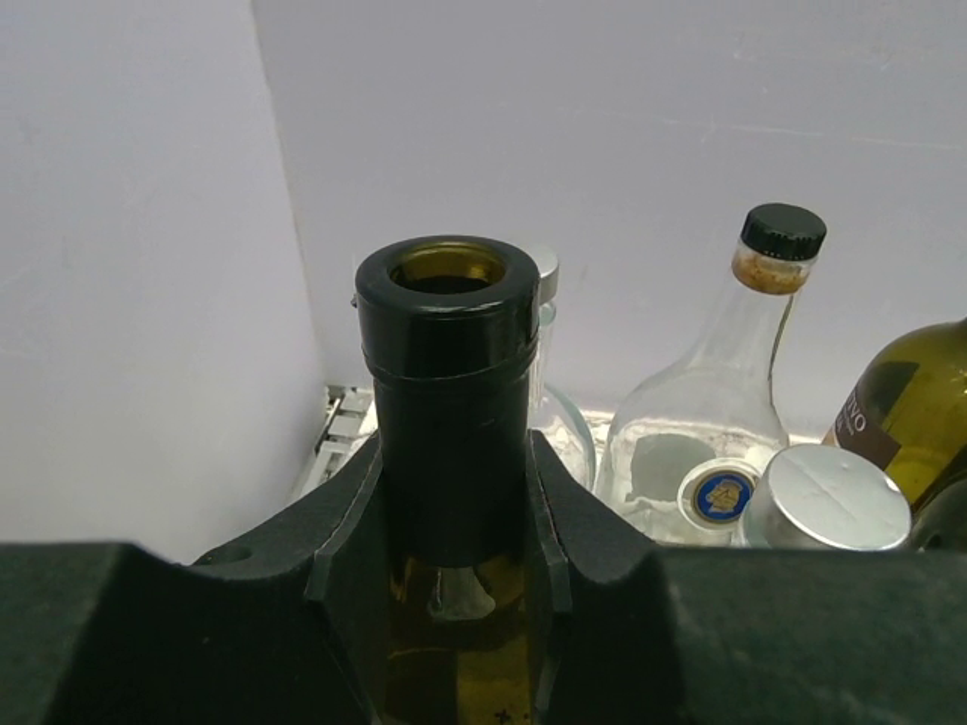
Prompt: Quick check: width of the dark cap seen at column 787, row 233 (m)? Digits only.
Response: 0.028

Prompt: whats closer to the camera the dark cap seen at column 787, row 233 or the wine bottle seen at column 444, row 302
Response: wine bottle

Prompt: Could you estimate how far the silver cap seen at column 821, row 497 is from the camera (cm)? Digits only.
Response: 14.3

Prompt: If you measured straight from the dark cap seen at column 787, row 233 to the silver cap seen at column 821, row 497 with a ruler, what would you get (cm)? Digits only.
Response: 10.9

